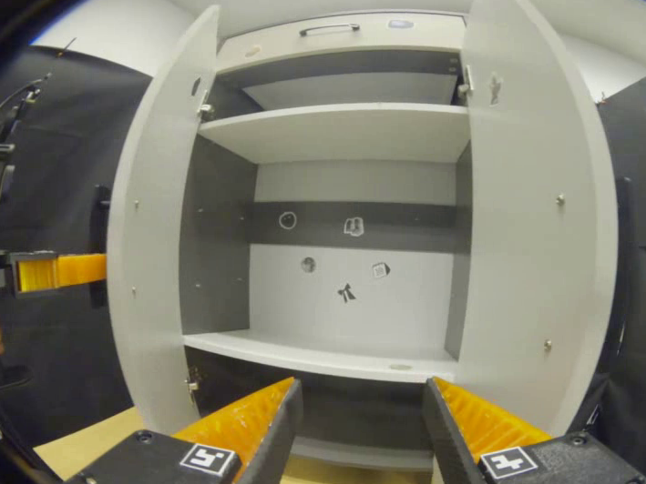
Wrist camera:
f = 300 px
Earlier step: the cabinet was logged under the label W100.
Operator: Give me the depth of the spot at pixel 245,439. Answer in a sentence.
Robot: The depth of the spot at pixel 245,439 is 8.3 cm.
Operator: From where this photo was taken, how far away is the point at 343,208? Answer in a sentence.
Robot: From the lens, the point at 343,208 is about 63.8 cm away.
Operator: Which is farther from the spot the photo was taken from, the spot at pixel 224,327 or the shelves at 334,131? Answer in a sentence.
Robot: Comparing the shelves at 334,131 and the spot at pixel 224,327, the more distant object is the spot at pixel 224,327.
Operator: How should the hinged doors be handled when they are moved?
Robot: Swing each door slowly along its hinge arc without forcing it.
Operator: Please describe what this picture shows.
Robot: The picture shows an open, pale two-door cabinet with empty shelves and several small stickers, viewed from between the black and orange fingers of a gripper.
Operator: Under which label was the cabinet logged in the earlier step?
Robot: The cabinet was logged under the label W100.
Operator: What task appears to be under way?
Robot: Possibly opening or closing a cabinet.
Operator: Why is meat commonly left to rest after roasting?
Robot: Resting helps the meat retain its juices when it is carved.
